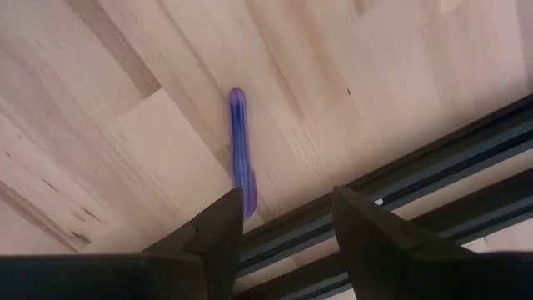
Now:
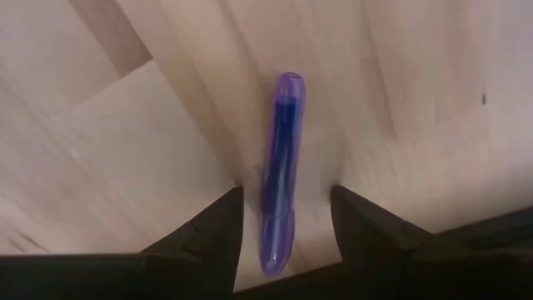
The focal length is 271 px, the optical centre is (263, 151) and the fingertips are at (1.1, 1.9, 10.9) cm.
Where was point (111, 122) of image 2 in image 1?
[140, 126]
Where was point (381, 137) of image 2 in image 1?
[298, 121]
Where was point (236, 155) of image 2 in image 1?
[214, 139]
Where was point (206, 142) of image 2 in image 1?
[197, 134]
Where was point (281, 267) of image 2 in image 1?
[251, 213]
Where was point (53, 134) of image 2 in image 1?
[107, 137]
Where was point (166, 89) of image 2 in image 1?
[170, 103]
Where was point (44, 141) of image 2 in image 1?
[102, 142]
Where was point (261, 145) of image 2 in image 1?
[227, 132]
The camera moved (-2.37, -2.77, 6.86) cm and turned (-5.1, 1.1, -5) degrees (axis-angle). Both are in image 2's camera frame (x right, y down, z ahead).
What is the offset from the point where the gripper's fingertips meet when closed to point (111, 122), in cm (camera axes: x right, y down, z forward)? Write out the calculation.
In image 1: (140, 126)
Lens distortion: small
Without the rotation = (140, 126) rotated by (5.1, -1.1, 5) degrees = (136, 90)
Parallax in y = 90 - 122 = -32 px
Pixels from centre = 90 - 151 = -61 px
Depth = (focal length · move down - pixels from centre · move ahead) / parallax = (271 · (-2.77) - (-61) · 6.86) / (-32) = (-750.67 - (-418.46)) / (-32) = -332.21 / (-32) = 10.4 cm
Right of the camera = (x - centre x) · depth / focal length = (111 - 263) · 10.4 / 271 = -5.8 cm
Down from the camera = (y - centre y) · depth / focal length = (122 - 151) · 10.4 / 271 = -1.1 cm
Offset = (right, down, depth) - fingertips = (-5.8, -1.1, 10.4) - (1.1, 1.9, 10.9) = (-6.9, -3.0, -0.5) cm
Is that point where the fingertips would close? no
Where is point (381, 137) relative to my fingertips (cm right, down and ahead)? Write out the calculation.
In image 1: (298, 121)
Lens distortion: small
Without the rotation = (298, 121) rotated by (5.1, -1.1, 5) degrees = (297, 99)
Parallax in x = 297 - 381 = -84 px
Pixels from centre = 297 - 263 = 34 px
Depth = (focal length · move right - pixels from centre · move ahead) / parallax = (271 · (-2.37) - 34 · 6.86) / (-84) = (-642.27 - 233.24) / (-84) = -875.51 / (-84) = 10.4 cm
Right of the camera = (x - centre x) · depth / focal length = (381 - 263) · 10.4 / 271 = 4.5 cm
Down from the camera = (y - centre y) · depth / focal length = (137 - 151) · 10.4 / 271 = -0.5 cm
Offset = (right, down, depth) - fingertips = (4.5, -0.5, 10.4) - (1.1, 1.9, 10.9) = (3.4, -2.4, -0.5) cm
Is that point where the fingertips would close? no
